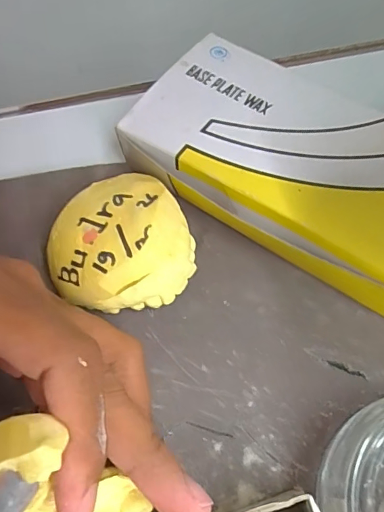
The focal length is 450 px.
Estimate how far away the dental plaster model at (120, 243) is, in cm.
19.6
